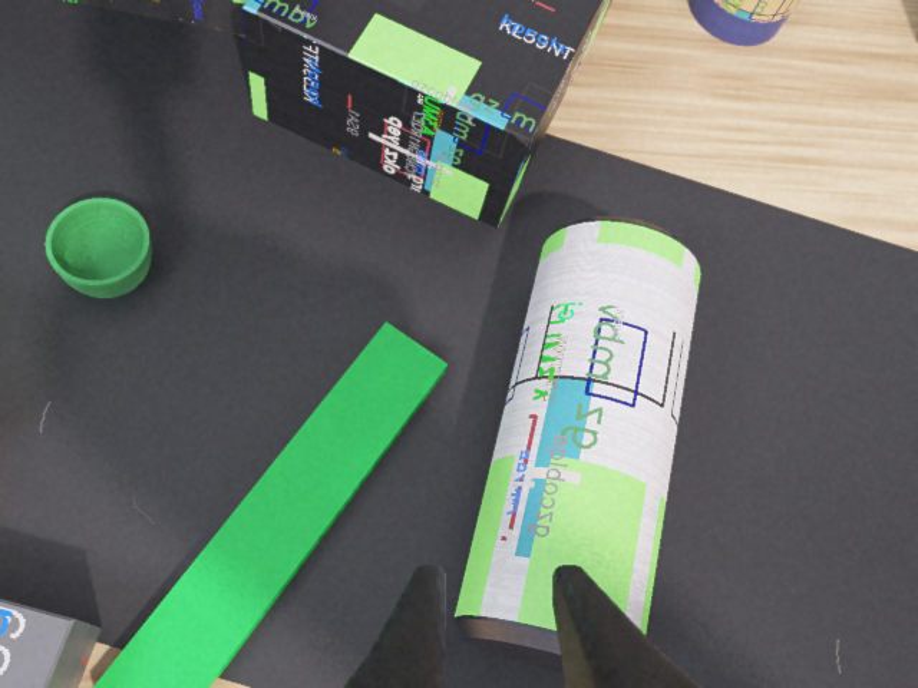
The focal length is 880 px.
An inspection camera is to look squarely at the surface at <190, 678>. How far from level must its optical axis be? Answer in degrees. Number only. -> 90
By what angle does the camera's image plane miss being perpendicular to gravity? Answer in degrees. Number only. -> 24
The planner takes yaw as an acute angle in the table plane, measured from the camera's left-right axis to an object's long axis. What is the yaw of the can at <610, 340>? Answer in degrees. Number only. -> 76
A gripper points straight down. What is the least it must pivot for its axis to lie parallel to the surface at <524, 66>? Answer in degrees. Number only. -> 90
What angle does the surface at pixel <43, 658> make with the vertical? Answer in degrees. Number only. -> 90
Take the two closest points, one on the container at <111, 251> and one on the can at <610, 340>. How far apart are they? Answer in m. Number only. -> 0.125
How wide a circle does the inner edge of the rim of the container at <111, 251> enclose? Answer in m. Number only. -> 0.029
